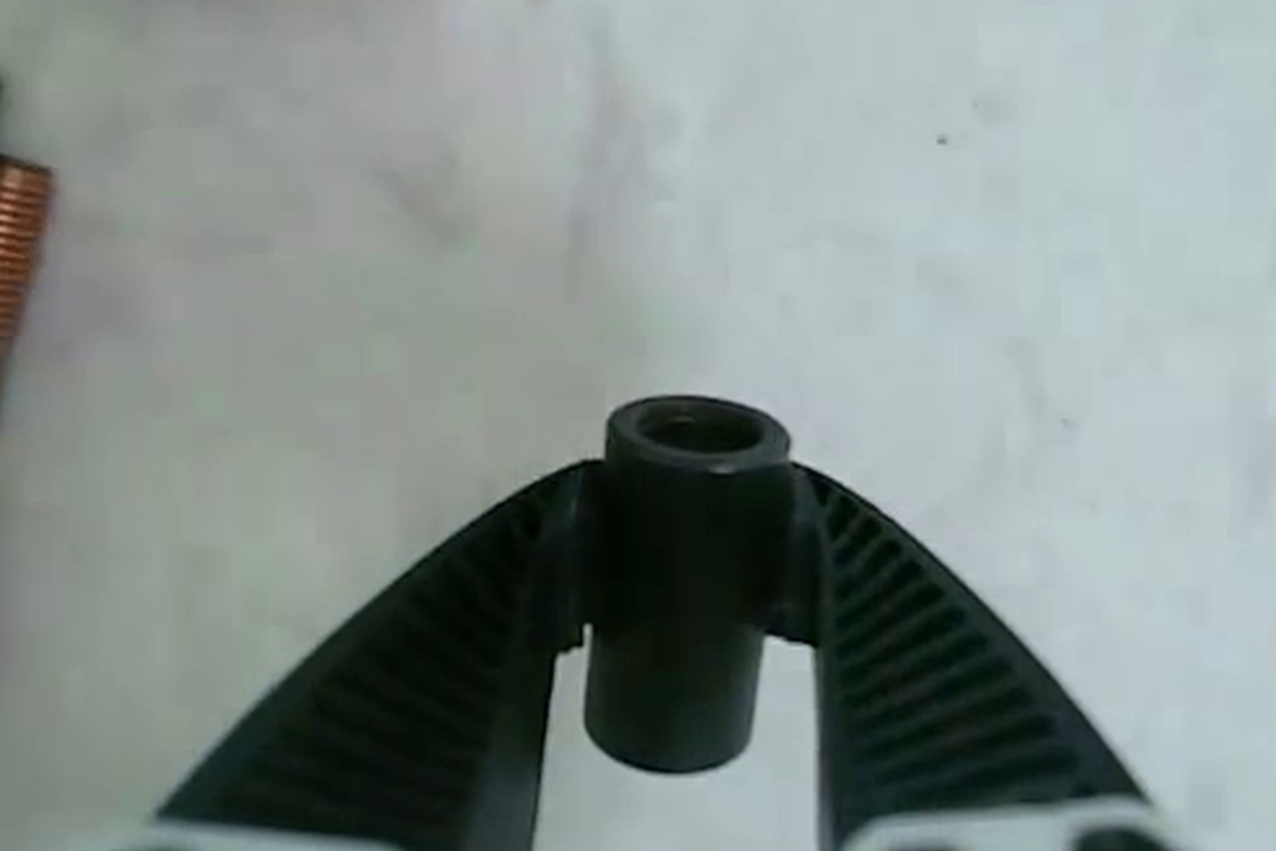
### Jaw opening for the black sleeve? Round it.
Around 2 cm across.

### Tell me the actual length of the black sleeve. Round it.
I'd say 4 cm.

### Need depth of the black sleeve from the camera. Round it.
Somewhere near 12 cm.

